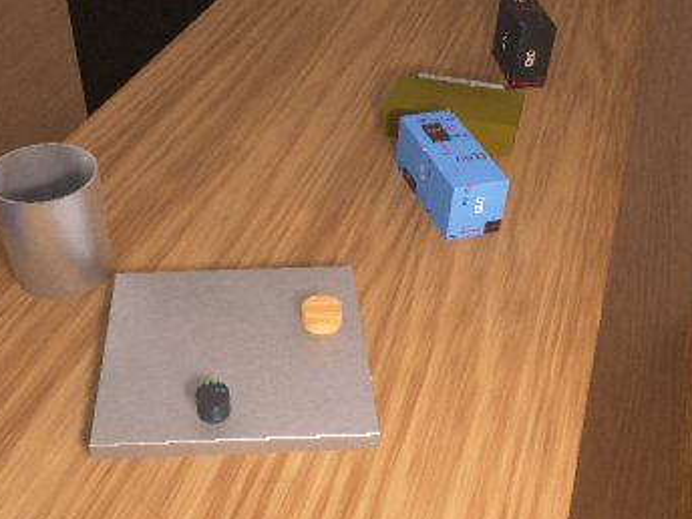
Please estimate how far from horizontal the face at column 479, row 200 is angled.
90°.
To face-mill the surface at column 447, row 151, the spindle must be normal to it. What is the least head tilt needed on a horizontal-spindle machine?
90°.
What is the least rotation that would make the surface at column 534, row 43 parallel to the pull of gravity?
0°.
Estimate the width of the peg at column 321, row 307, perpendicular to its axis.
2.9 centimetres.
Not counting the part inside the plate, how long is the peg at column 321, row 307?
1.2 centimetres.
